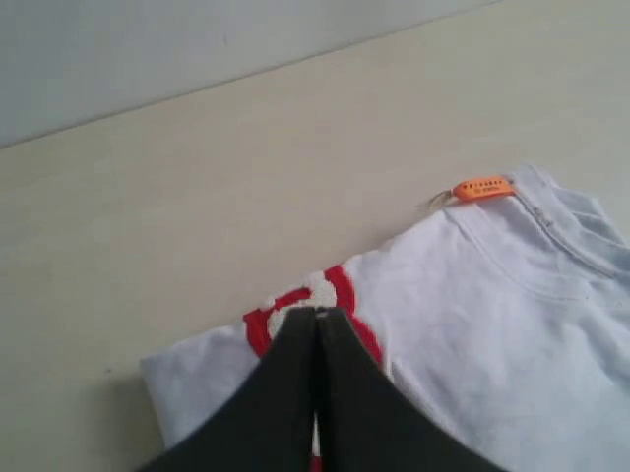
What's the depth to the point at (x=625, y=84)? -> Approx. 428 millimetres
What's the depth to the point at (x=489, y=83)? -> Approx. 434 millimetres
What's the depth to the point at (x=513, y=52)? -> Approx. 456 millimetres
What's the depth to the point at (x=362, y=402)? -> Approx. 76 millimetres
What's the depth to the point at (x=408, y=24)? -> Approx. 486 millimetres
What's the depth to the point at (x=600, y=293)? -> Approx. 269 millimetres
